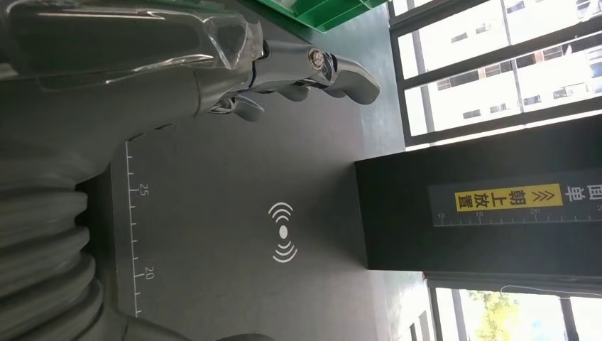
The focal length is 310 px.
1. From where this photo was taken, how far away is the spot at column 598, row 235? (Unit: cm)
Roughly 27.3cm.
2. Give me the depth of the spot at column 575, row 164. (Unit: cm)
I'd estimate 28.5cm.
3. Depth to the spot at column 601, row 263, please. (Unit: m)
Somewhere near 0.272m.
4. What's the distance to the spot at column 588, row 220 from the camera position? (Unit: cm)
About 27.8cm from the camera.
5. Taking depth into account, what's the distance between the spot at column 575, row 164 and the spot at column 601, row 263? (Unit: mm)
About 91mm, straight-line.
